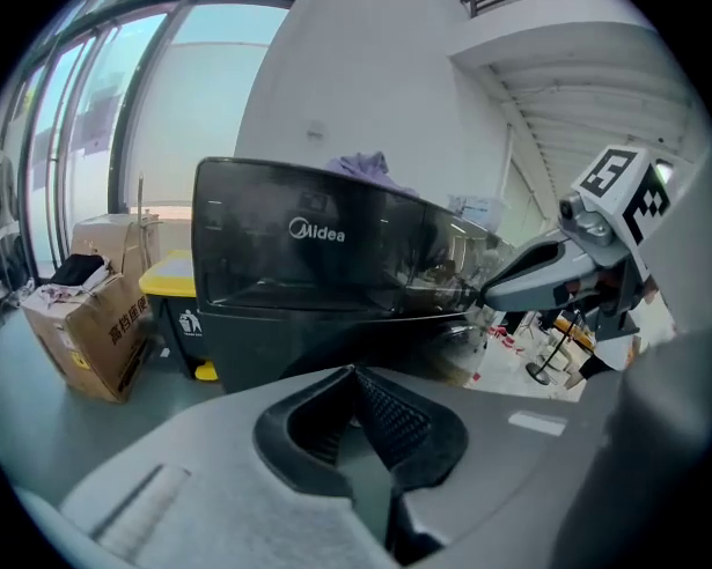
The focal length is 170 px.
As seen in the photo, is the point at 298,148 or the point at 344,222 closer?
the point at 344,222

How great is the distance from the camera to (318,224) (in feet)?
0.476

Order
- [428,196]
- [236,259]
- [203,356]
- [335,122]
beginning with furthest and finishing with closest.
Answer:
1. [428,196]
2. [335,122]
3. [203,356]
4. [236,259]

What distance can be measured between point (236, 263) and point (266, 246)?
0.097ft

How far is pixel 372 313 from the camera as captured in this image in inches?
7.63

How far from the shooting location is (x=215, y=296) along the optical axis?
0.437ft

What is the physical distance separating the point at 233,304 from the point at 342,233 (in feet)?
0.401

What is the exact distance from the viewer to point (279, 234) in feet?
0.436

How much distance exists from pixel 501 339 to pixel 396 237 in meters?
1.191

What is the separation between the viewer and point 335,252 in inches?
6.13

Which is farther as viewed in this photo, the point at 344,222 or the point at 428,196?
the point at 428,196

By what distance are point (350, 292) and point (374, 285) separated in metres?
0.027

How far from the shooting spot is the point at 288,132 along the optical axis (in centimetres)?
64.8

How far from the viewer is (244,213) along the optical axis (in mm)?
116

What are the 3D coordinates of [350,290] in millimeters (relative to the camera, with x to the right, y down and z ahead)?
(-6, 6, 176)

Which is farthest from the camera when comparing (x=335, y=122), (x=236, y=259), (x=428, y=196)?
(x=428, y=196)

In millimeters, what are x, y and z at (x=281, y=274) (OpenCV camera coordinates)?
(-66, -9, 149)

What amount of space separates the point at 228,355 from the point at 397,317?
0.196 meters

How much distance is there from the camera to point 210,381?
24.06 inches

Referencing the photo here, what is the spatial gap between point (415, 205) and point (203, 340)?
0.823 metres

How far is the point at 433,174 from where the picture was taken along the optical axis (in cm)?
106.3

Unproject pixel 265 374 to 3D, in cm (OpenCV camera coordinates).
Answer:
(-10.0, 10.1, 17.0)
